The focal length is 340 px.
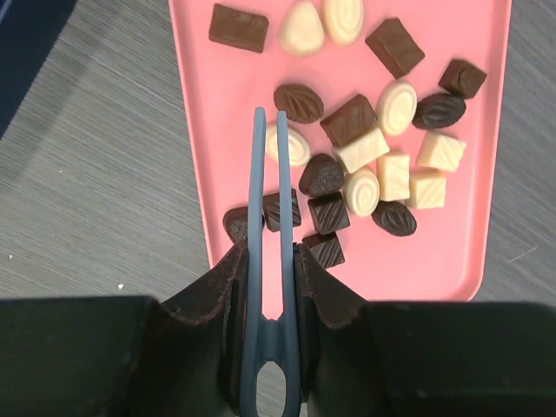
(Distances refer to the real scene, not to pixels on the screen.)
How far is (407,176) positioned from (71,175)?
0.780 feet

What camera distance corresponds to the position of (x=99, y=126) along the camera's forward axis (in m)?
0.23

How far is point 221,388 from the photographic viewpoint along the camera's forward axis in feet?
0.23

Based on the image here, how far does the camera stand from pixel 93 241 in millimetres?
252

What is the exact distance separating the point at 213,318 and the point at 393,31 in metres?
0.22

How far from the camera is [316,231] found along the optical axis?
0.26 metres

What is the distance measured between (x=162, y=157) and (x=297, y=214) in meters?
0.10

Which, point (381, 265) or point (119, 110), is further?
point (381, 265)

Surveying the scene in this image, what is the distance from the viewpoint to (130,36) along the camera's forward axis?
21.6 cm

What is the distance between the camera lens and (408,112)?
232 mm

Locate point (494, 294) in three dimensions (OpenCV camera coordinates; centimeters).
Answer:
(19.4, 7.8, 30.4)

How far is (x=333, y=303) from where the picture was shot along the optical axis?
78 mm

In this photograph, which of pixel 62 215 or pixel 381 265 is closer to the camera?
pixel 62 215

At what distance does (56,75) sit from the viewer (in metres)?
0.22

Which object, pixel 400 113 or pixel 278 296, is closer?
pixel 400 113

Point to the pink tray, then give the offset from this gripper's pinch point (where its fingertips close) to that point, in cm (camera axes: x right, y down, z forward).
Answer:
(218, 112), offset (-3.9, -8.3, 8.3)

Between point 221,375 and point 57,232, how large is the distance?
0.24 meters

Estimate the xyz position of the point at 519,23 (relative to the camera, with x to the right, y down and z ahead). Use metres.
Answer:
(0.169, -0.130, 0.237)
